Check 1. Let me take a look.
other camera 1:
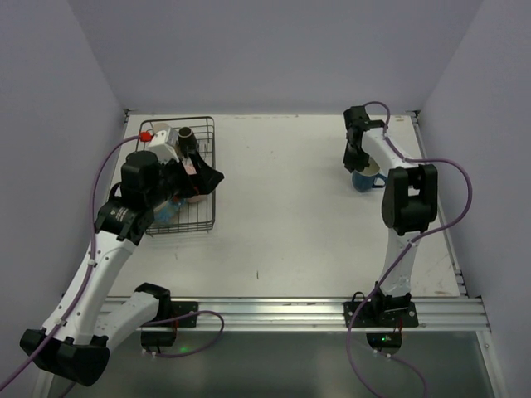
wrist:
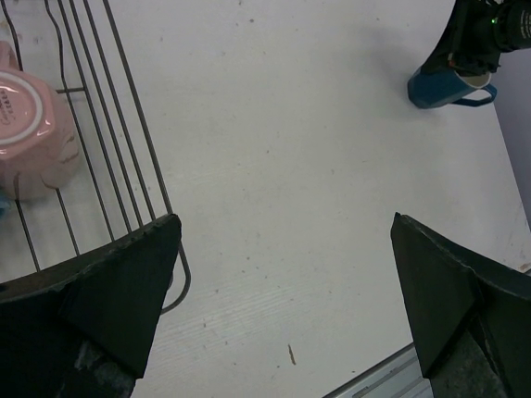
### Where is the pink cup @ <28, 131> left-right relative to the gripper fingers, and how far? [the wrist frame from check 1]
Left: 6.4 in

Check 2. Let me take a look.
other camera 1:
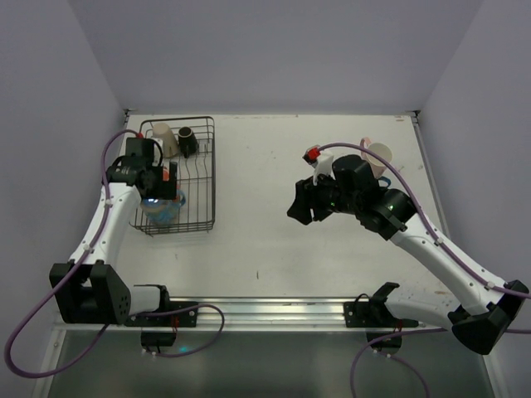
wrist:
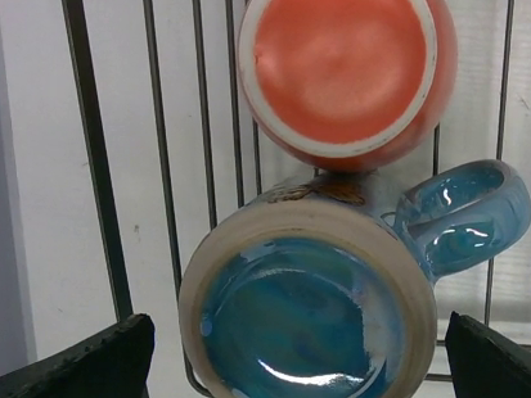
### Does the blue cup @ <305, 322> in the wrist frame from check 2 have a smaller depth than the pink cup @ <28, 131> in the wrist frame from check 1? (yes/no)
Yes

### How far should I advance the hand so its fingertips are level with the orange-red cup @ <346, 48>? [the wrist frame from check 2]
2.3 in

